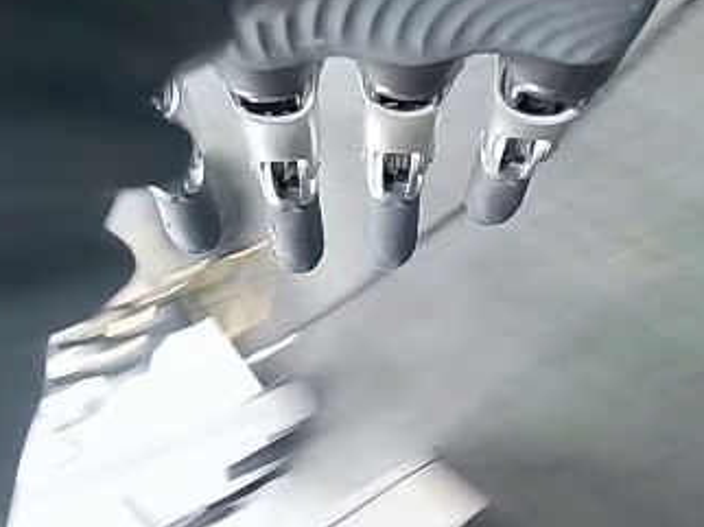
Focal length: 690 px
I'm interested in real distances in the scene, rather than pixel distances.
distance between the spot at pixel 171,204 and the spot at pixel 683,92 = 59 cm.
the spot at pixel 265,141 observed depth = 16 cm.
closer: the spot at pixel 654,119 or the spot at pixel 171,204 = The spot at pixel 171,204.
